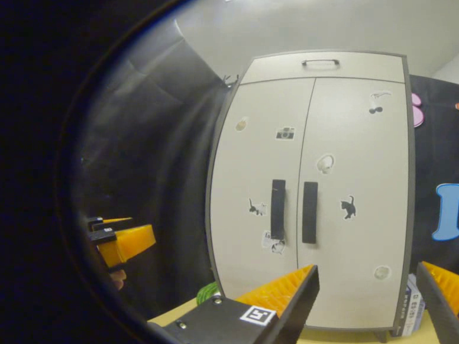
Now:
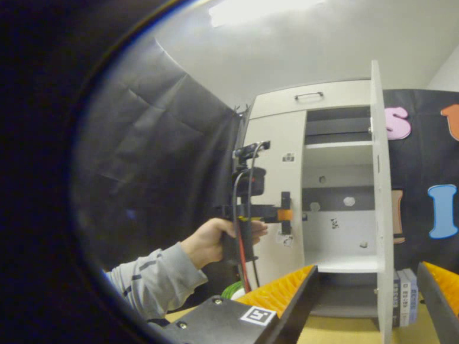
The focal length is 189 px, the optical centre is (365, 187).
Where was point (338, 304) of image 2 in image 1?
hidden
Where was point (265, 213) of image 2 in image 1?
moved
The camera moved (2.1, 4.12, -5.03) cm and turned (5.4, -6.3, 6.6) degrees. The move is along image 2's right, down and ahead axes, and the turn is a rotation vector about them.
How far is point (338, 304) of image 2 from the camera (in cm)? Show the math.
Same point in image 1: hidden, so can't triangulate
Estimated depth: about 63.9 cm
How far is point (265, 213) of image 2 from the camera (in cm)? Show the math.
Same point in image 1: it moved, so can't triangulate
Estimated depth: about 34.4 cm
